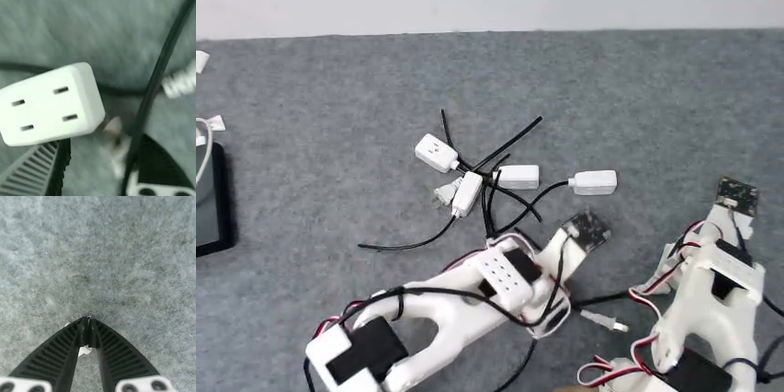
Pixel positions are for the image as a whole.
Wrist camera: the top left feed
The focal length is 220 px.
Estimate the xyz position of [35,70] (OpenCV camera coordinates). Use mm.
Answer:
(-29, -13, 103)

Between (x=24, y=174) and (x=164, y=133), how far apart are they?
0.074m

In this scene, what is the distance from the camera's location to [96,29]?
0.099m

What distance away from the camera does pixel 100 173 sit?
0.123 m

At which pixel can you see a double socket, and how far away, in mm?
(47, 104), 87 mm

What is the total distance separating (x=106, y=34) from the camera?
0.101 m

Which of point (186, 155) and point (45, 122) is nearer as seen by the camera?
point (45, 122)

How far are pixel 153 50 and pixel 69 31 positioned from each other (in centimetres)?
4.0

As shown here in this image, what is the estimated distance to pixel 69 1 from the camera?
0.095m

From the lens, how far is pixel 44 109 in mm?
88

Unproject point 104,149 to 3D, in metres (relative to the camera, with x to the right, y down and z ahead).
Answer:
(0.003, 0.027, 0.118)

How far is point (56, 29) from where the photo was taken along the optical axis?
98 mm

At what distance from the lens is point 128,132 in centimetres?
11.9

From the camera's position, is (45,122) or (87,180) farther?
(87,180)

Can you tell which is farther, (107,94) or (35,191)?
(107,94)

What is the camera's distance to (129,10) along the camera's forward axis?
0.098 meters

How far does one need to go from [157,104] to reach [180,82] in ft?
0.050

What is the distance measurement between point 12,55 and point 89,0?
4.3cm
